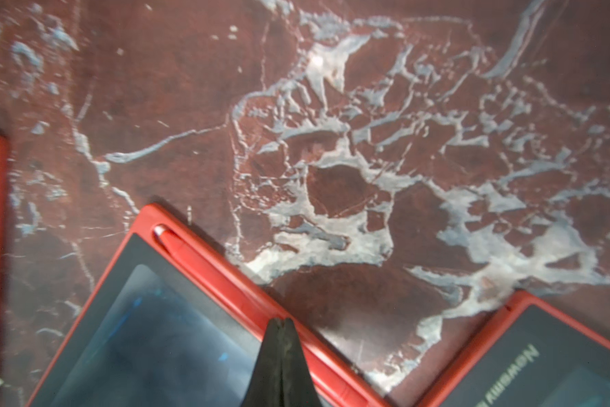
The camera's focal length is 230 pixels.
> Which gripper-frame move puts the fingers right at the tablet at x=155, y=333? (in cm) No need to be exact. Leave out the unit. Count left and down and forward as positive.
[6, 2, 1]
> For alignment with the stylus at x=204, y=266, how should the TCP move sideways and vertically in the tool frame? (in cm) No need to be exact. Leave out the unit. Positive means left and down.
[3, -2]
